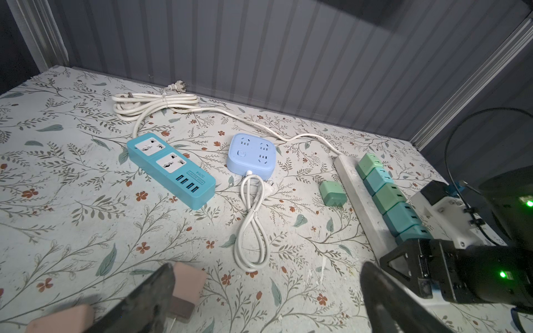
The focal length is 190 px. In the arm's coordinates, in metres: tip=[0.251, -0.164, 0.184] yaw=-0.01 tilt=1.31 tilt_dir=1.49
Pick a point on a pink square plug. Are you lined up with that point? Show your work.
Pink square plug: at (187, 279)
Where the gripper would land if lowered straight down: below the image
Error right in the image ~ -0.049 m
Error up in the image ~ 0.043 m
Image right, in the arm's axes = (cos(yaw), sin(yaw)) = (cos(-0.01), sin(-0.01)) = (1.000, -0.010)
Image up, in the arm's axes = (-sin(yaw), cos(yaw)) = (0.010, 1.000)
Move = error right * image right + error up * image up = -0.049 * (1.000, -0.010) + 0.043 * (0.010, 1.000) = (-0.049, 0.043) m
New position = tip + move = (0.251, -0.164) + (-0.049, 0.043) = (0.202, -0.121) m
Length of the move = sqrt((-0.049)**2 + 0.043**2) = 0.065 m
Lined up (within 0.02 m)? 0.065 >= 0.02, so no
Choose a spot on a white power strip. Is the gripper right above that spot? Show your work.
White power strip: at (354, 184)
Where the gripper would land if lowered straight down: below the image
Error right in the image ~ 0.239 m
Error up in the image ~ 0.239 m
Image right, in the arm's axes = (cos(yaw), sin(yaw)) = (cos(-0.01), sin(-0.01)) = (1.000, -0.010)
Image up, in the arm's axes = (-sin(yaw), cos(yaw)) = (0.010, 1.000)
Move = error right * image right + error up * image up = 0.239 * (1.000, -0.010) + 0.239 * (0.010, 1.000) = (0.241, 0.237) m
New position = tip + move = (0.251, -0.164) + (0.241, 0.237) = (0.492, 0.073) m
Length of the move = sqrt(0.241**2 + 0.237**2) = 0.338 m
Lined up (within 0.02 m)? 0.338 >= 0.02, so no
